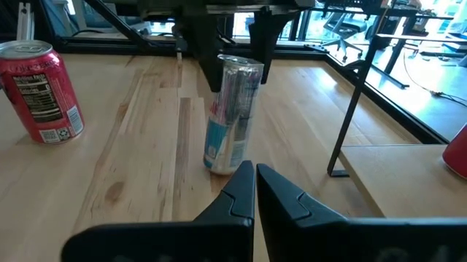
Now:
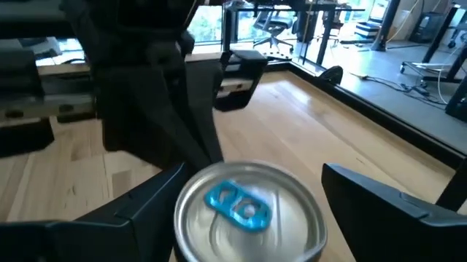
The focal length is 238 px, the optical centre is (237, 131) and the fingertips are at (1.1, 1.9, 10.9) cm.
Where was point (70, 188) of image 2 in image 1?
[158, 98]
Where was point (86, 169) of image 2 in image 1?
[167, 92]
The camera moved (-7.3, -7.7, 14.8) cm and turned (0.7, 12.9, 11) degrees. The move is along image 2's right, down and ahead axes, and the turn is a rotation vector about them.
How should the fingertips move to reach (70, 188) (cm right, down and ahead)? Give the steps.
In image 1: (158, 98)
Lens distortion: small
Corrected for the turn = (158, 98) rotated by (-0.7, -12.9, -11) degrees = (88, 120)
Shift in y = 120 - 188 = -68 px
Pixels from centre = 120 - 131 = -11 px
Depth = (focal length * move down - pixels from centre * move ahead) / shift = (238 * (-7.7) - (-11) * 14.8) / (-68) = (-1832.6 - (-162.8)) / (-68) = -1669.8 / (-68) = 24.6 cm
Right of the camera: about -17.6 cm
Down from the camera: about 5.9 cm
Offset = (right, down, depth) - fingertips = (-17.6, 5.9, 24.6) - (1.1, 1.9, 10.9) = (-18.7, 4.0, 13.7) cm
Is that point where the fingertips would close? no
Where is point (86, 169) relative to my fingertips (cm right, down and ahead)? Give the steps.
In image 1: (167, 92)
Lens distortion: small
Corrected for the turn = (167, 92) rotated by (-0.7, -12.9, -11) degrees = (97, 112)
Shift in y = 112 - 169 = -57 px
Pixels from centre = 112 - 131 = -19 px
Depth = (focal length * move down - pixels from centre * move ahead) / shift = (238 * (-7.7) - (-19) * 14.8) / (-57) = (-1832.6 - (-281.2)) / (-57) = -1551.4 / (-57) = 27.2 cm
Right of the camera: about -17.5 cm
Down from the camera: about 4.4 cm
Offset = (right, down, depth) - fingertips = (-17.5, 4.4, 27.2) - (1.1, 1.9, 10.9) = (-18.6, 2.5, 16.3) cm
Is that point where the fingertips would close? no
